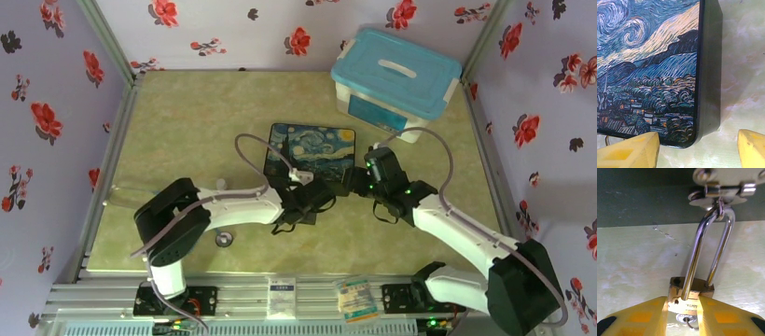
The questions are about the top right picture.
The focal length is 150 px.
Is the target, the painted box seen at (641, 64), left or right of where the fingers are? Confirmed: left.
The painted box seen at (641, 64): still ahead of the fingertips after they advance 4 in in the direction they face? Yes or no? no
